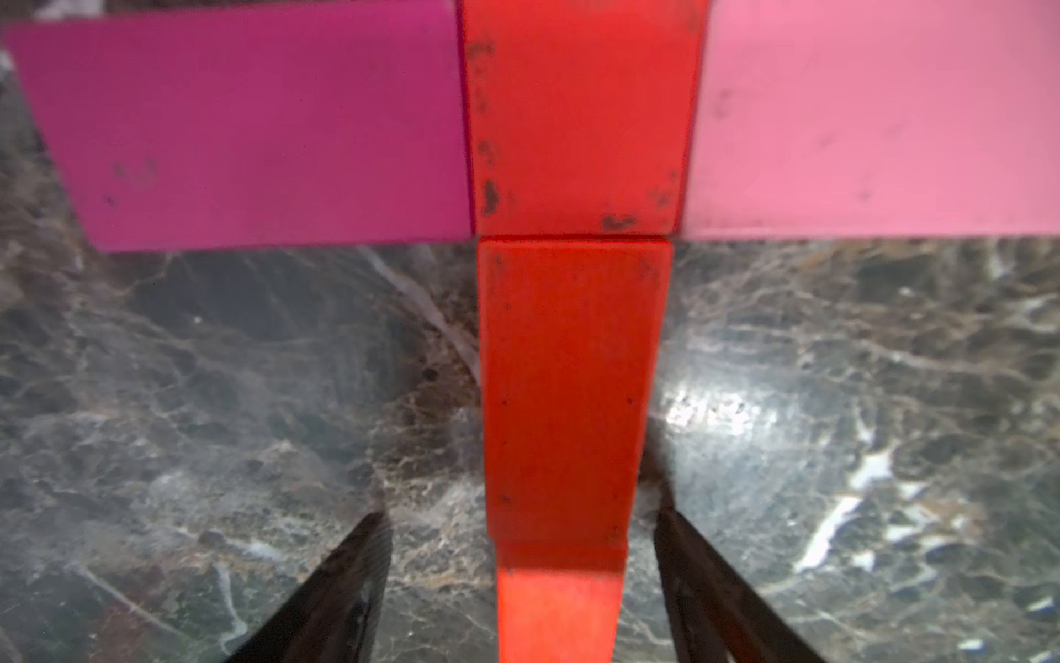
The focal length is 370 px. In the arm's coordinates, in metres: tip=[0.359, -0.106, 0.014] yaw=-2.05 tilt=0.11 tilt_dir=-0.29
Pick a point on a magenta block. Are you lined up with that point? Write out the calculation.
Magenta block: at (247, 126)
Where the gripper would land: (521, 531)
Offset right in the picture ≈ -0.036 m
Offset up in the picture ≈ 0.087 m
Picture right, in the arm's axes = (cos(yaw), sin(yaw)) = (cos(-2.05), sin(-2.05)) = (-0.461, -0.887)
Picture up, in the arm's axes = (-sin(yaw), cos(yaw)) = (0.887, -0.461)
Move = offset right * picture right + offset up * picture up = -0.036 * (-0.461, -0.887) + 0.087 * (0.887, -0.461) = (0.094, -0.008) m
New position = tip + move = (0.359, -0.106) + (0.094, -0.008) = (0.453, -0.114) m
Length of the move = sqrt(0.094^2 + (-0.008)^2) = 0.094 m
Lined up (within 0.02 m)? 0.094 >= 0.02, so no
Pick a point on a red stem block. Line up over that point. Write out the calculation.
Red stem block: at (567, 390)
Where the gripper would land: (521, 531)
Offset right in the picture ≈ 0.009 m
Offset up in the picture ≈ 0.048 m
Picture right, in the arm's axes = (cos(yaw), sin(yaw)) = (cos(-2.05), sin(-2.05)) = (-0.461, -0.887)
Picture up, in the arm's axes = (-sin(yaw), cos(yaw)) = (0.887, -0.461)
Move = offset right * picture right + offset up * picture up = 0.009 * (-0.461, -0.887) + 0.048 * (0.887, -0.461) = (0.038, -0.030) m
New position = tip + move = (0.359, -0.106) + (0.038, -0.030) = (0.397, -0.136) m
Length of the move = sqrt(0.038^2 + (-0.030)^2) = 0.048 m
Lined up to begin with (within 0.02 m)? 0.048 >= 0.02, so no
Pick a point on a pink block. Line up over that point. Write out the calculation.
Pink block: at (872, 126)
Where the gripper would land: (521, 531)
Offset right in the picture ≈ 0.047 m
Offset up in the picture ≈ 0.086 m
Picture right, in the arm's axes = (cos(yaw), sin(yaw)) = (cos(-2.05), sin(-2.05)) = (-0.461, -0.887)
Picture up, in the arm's axes = (-sin(yaw), cos(yaw)) = (0.887, -0.461)
Move = offset right * picture right + offset up * picture up = 0.047 * (-0.461, -0.887) + 0.086 * (0.887, -0.461) = (0.055, -0.081) m
New position = tip + move = (0.359, -0.106) + (0.055, -0.081) = (0.414, -0.187) m
Length of the move = sqrt(0.055^2 + (-0.081)^2) = 0.098 m
Lined up to begin with (within 0.02 m)? 0.098 >= 0.02, so no
